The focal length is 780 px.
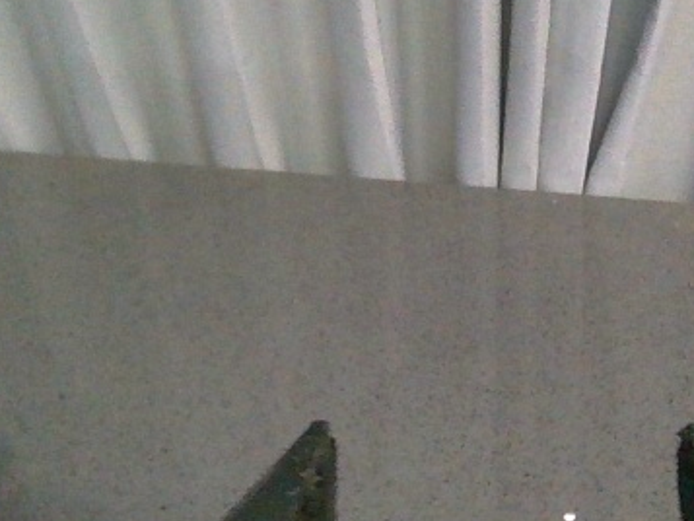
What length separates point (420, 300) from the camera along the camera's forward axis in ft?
1.76

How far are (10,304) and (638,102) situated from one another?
0.49m

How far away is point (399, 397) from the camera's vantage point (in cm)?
45.3

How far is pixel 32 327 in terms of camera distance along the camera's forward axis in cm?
55.1

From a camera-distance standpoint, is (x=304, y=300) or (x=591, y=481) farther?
(x=304, y=300)

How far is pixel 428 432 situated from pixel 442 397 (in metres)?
0.03

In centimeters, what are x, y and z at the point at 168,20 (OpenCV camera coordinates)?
(-15.7, -21.3, 71.3)

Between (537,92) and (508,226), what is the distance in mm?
109

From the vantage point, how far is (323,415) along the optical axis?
1.464ft

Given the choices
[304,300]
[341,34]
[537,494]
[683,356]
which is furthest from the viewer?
[341,34]

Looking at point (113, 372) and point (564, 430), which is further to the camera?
point (113, 372)

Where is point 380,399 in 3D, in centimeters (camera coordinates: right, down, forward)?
(2.0, 8.1, 45.3)

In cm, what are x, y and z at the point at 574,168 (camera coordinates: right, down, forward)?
(19.0, -7.7, 63.0)

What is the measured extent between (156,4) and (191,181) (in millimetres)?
158

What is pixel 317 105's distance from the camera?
713 mm

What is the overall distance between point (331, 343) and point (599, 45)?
0.970ft

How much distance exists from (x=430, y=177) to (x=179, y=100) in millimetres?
250

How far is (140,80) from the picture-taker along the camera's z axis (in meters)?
0.76

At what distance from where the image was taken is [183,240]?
2.115 ft

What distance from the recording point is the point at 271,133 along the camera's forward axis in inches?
29.14

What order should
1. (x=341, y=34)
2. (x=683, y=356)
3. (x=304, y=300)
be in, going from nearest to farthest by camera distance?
(x=683, y=356) < (x=304, y=300) < (x=341, y=34)

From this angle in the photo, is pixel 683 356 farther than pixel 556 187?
No

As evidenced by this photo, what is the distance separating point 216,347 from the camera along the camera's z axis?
20.18 inches
